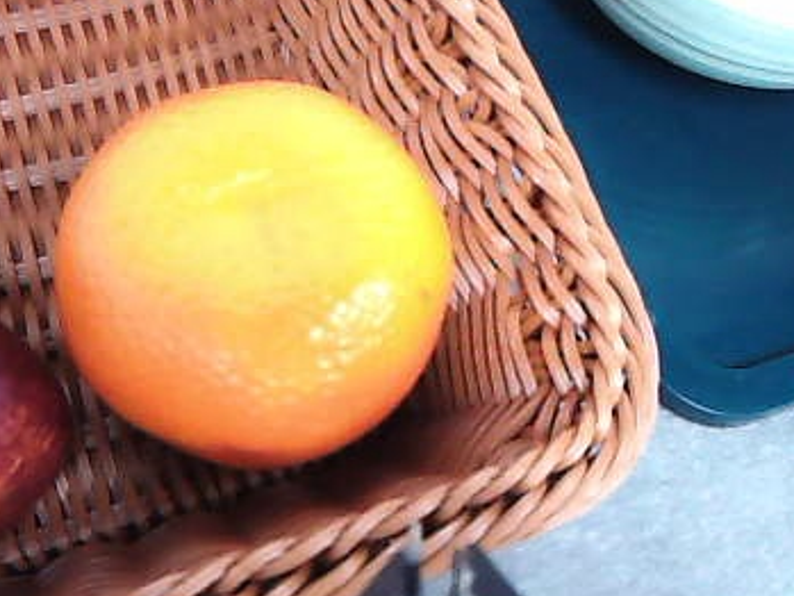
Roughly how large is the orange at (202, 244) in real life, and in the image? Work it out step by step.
True size ≈ 7.3 cm
Endpoints: (78, 182), (426, 356)
Size in the image = sqrt((426 - 78)^2 + (356 - 182)^2) = 389 px
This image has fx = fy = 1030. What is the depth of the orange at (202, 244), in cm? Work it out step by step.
Depth = focal length * true size / size in the image = 1030 * 7.3 / 389 = 19.3 cm
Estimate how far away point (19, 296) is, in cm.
23.6
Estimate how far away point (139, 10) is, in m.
0.267
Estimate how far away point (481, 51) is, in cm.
21.7
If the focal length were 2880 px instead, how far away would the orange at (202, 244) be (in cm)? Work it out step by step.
Depth = focal length * true size / size in the image = 2880 * 7.3 / 389 = 54.0 cm
